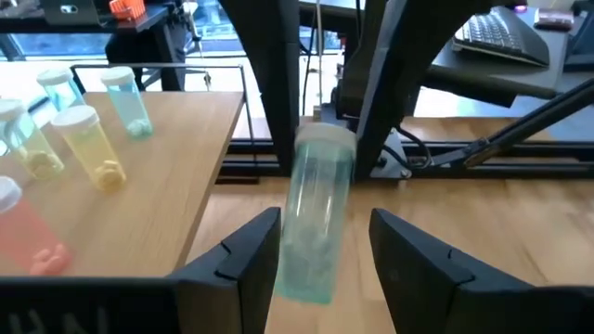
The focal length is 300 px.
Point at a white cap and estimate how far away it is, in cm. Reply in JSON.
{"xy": [11, 191], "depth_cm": 14.8}
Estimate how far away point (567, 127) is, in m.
0.536
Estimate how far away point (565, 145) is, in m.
0.482
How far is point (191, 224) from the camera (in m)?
0.208
